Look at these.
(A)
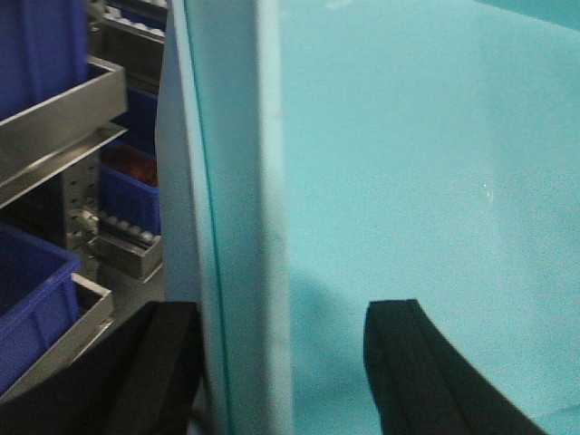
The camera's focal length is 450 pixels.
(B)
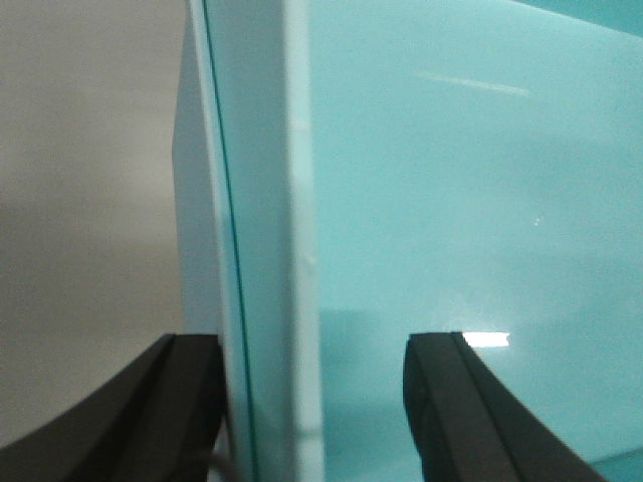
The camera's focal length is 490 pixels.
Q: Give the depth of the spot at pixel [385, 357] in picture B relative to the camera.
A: 178mm
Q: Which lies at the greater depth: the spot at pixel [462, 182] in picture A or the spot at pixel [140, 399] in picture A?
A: the spot at pixel [462, 182] in picture A
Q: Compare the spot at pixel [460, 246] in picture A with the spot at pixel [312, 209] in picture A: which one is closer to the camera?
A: the spot at pixel [312, 209] in picture A
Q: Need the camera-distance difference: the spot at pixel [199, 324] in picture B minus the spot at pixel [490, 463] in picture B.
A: 97mm
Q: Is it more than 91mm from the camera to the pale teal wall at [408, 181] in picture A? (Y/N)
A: Y
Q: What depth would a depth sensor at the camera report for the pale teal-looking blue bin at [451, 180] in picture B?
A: 209mm
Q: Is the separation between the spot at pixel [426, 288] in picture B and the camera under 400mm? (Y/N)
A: Y
